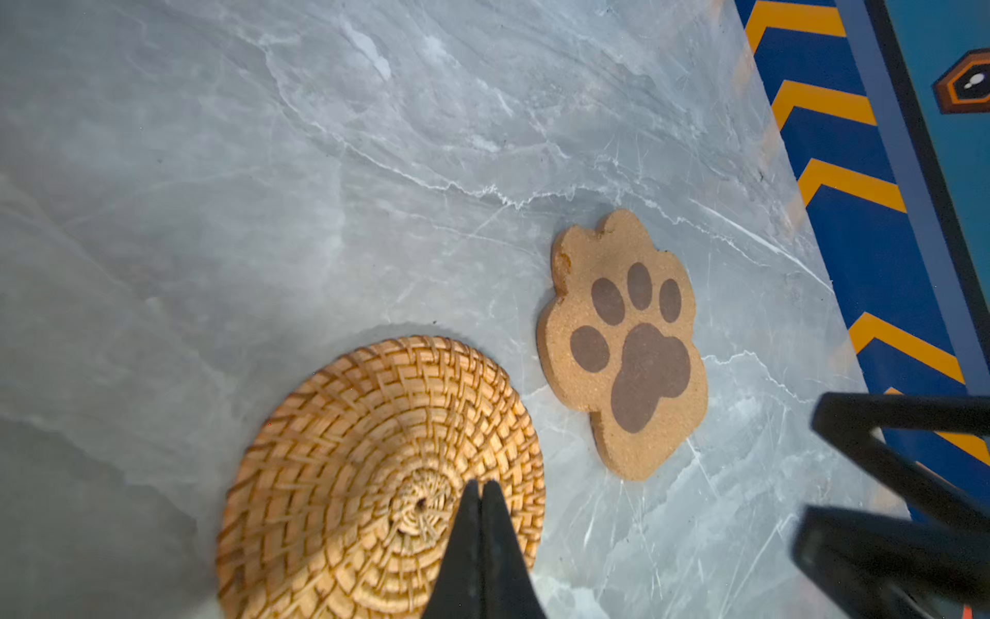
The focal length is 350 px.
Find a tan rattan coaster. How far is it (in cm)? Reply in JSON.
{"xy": [348, 471], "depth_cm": 10.7}
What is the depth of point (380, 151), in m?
0.14
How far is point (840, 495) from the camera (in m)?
0.28
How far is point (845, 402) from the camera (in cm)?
12.6
